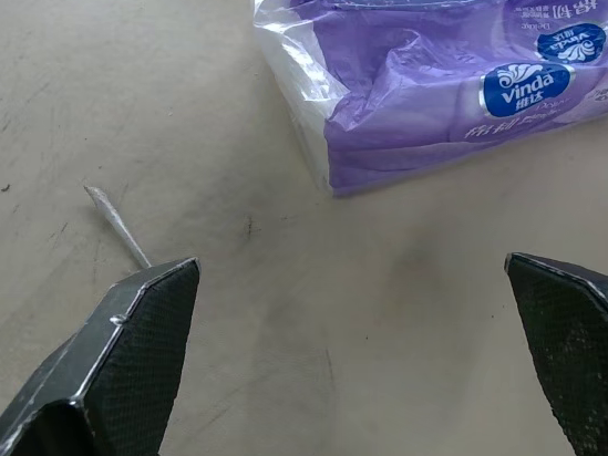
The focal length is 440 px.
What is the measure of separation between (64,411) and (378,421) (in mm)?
79

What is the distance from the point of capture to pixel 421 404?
0.11 metres

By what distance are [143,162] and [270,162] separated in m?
0.05

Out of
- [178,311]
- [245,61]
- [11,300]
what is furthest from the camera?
[245,61]

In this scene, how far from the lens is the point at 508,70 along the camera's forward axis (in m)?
0.12

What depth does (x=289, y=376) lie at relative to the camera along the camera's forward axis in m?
0.12

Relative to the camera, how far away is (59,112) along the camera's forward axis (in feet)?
0.58

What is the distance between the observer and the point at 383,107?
0.13m

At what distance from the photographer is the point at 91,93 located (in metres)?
0.18

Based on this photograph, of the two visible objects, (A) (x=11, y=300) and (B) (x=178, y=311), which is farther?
(A) (x=11, y=300)

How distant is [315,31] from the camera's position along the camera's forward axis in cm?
14.0

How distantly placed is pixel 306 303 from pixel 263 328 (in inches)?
0.57

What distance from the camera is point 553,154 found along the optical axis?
0.488 ft

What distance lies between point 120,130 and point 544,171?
0.16 meters

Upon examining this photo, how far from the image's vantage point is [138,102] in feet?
0.58

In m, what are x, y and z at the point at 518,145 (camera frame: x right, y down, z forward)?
(0.075, -0.029, 0.151)

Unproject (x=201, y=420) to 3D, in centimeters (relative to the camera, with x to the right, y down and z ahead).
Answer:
(-2.7, 5.1, 11.6)

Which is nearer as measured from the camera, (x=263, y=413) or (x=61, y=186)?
(x=263, y=413)

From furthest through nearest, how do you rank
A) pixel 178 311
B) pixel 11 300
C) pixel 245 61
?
pixel 245 61 > pixel 11 300 > pixel 178 311

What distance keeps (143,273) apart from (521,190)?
11.9 cm

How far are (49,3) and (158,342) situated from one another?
0.21 metres

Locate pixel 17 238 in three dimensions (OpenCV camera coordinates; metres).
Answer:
(-0.097, 0.004, 0.148)

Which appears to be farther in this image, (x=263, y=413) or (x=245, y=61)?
(x=245, y=61)
